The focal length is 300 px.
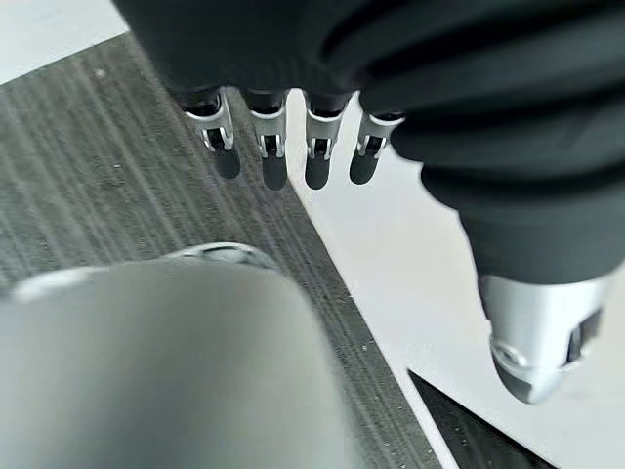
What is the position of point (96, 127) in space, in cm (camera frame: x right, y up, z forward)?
(-41.5, 23.2, 56.9)

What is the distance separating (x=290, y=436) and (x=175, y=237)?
21.66 inches

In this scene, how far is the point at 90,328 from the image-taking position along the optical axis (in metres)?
0.119

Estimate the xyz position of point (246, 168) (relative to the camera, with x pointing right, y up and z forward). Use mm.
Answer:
(-146, 167, 612)

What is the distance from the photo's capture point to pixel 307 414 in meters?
0.137

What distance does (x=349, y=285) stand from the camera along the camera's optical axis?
64.5 cm

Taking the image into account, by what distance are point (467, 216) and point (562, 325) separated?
1.62 inches

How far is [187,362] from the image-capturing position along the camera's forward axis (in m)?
0.122

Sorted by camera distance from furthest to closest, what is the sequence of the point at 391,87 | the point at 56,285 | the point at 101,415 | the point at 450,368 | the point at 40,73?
the point at 40,73 > the point at 450,368 > the point at 56,285 > the point at 101,415 > the point at 391,87

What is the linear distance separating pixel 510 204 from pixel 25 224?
0.749 meters

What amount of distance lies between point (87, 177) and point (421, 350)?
66.4 cm

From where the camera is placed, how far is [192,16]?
2.39 inches

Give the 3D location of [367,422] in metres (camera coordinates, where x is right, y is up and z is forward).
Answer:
(0.103, -0.364, 0.655)

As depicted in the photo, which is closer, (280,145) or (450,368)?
(280,145)

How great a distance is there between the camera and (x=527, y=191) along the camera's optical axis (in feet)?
0.197

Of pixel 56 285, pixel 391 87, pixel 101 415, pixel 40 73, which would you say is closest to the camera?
pixel 391 87

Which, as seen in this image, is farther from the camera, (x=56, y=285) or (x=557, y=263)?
(x=56, y=285)

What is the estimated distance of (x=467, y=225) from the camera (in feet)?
0.251

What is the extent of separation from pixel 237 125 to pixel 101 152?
25.6cm

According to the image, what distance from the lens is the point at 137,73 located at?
1.904ft

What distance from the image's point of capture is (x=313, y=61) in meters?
0.064

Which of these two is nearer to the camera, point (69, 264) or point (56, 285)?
point (56, 285)

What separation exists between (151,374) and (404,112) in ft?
0.394
